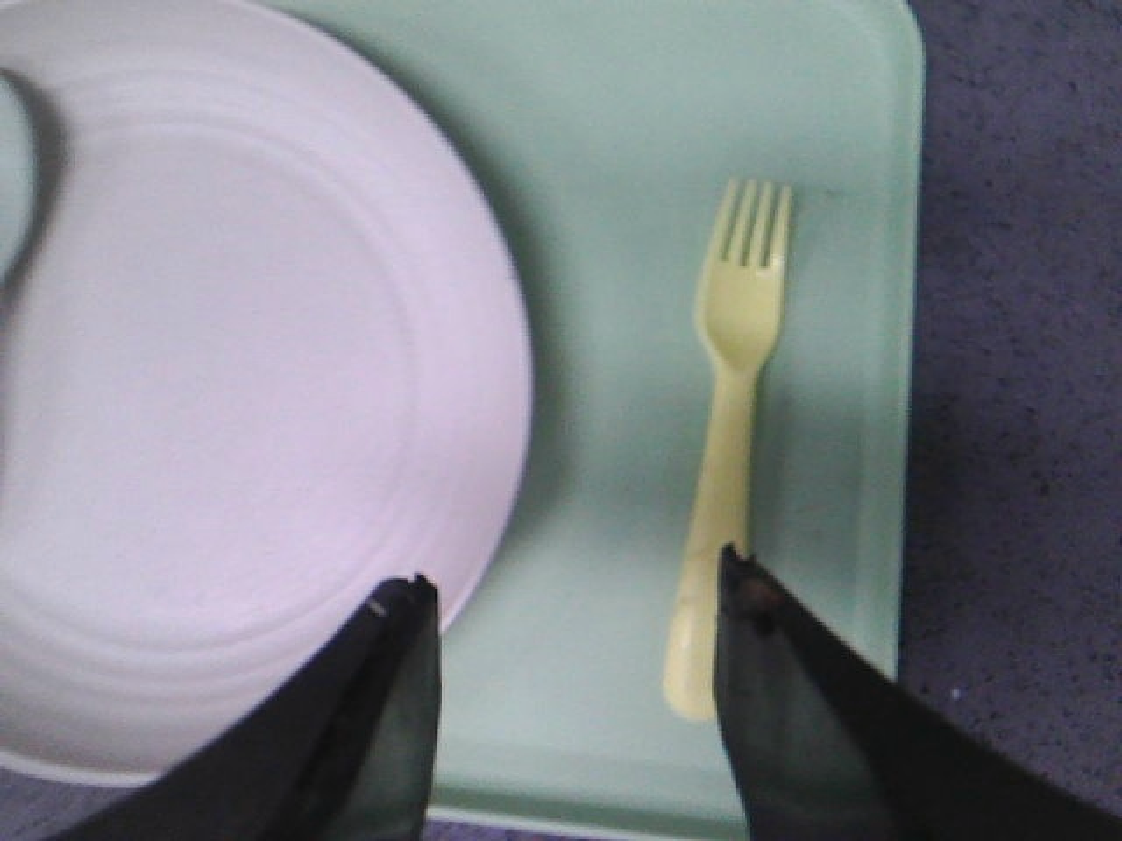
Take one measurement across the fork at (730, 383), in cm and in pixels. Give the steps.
True span ≈ 16.0 cm
Edge pixels: (696, 719), (752, 180)
Span in pixels = sqrt((752 - 696)^2 + (719 - 180)^2) = 542 px
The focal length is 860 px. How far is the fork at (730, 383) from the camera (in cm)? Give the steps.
Depth = focal length * true span / span in pixels = 860 * 16.0 / 542 = 25.4 cm
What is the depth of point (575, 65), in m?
0.267
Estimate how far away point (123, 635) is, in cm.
26.1
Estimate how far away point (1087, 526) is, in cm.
25.4
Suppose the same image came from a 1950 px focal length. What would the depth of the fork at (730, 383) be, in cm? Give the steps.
Depth = focal length * true span / span in pixels = 1950 * 16.0 / 542 = 57.6 cm
